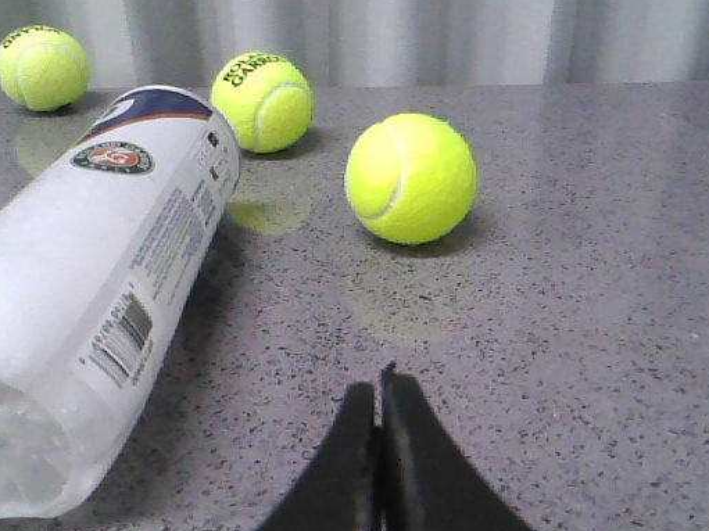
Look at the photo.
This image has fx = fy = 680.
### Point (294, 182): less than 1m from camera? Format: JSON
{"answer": true}

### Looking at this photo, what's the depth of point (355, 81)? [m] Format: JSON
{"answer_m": 0.645}

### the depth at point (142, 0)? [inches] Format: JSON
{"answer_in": 23.7}

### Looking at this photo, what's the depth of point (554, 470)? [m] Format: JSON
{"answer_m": 0.223}

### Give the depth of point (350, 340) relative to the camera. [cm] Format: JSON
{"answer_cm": 28.3}

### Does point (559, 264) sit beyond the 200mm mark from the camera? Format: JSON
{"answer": true}

